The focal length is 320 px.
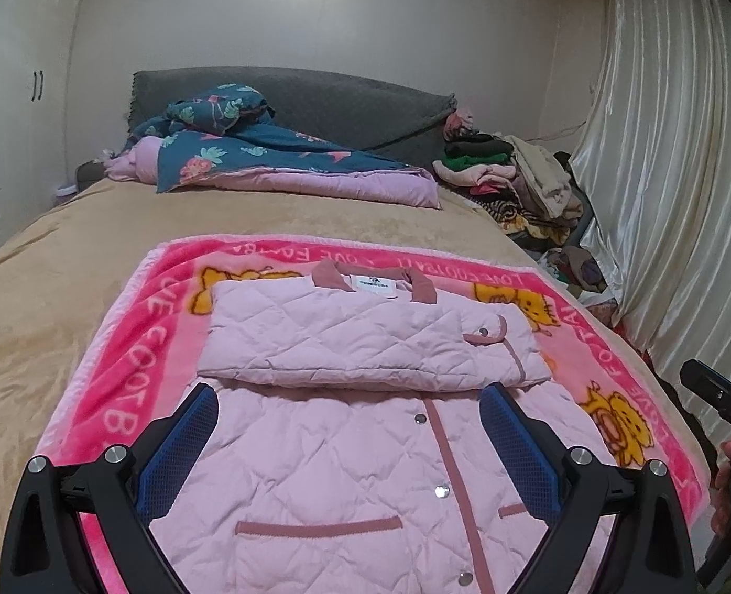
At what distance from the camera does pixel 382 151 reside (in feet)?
6.144

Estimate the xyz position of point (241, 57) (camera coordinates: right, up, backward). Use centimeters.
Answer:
(-77.1, 155.6, -154.9)

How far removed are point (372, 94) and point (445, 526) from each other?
2126 mm

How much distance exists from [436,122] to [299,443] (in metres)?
2.095

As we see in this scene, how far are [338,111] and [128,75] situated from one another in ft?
5.028

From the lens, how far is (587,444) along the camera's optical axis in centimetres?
32.6

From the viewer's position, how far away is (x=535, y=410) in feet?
1.252

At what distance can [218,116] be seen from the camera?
1.131m

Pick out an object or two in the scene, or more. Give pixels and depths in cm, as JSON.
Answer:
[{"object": "pale pink quilted jacket", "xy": [348, 490], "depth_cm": 25.4}]

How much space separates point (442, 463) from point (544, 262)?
169.9 centimetres

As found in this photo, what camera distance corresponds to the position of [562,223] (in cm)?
169.7

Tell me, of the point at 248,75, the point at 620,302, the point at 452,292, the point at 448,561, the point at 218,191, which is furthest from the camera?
the point at 248,75

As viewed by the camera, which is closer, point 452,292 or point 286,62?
point 452,292

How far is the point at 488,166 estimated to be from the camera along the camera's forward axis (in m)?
1.615

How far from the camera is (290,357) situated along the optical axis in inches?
13.64

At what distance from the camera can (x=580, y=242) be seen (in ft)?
5.524

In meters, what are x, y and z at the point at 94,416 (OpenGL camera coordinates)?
(-0.309, -0.138, -0.252)

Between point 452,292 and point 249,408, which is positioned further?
point 452,292
